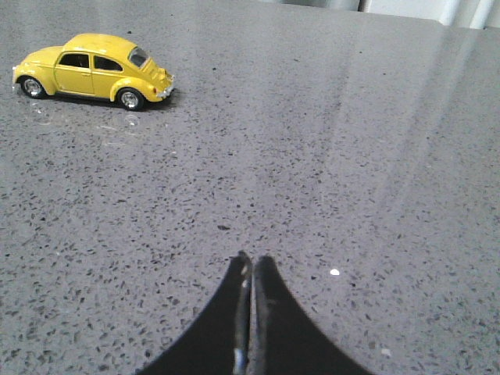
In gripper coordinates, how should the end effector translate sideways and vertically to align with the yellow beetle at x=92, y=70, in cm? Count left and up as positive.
+10.7, +4.8

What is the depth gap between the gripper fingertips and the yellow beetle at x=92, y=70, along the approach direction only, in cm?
17.5

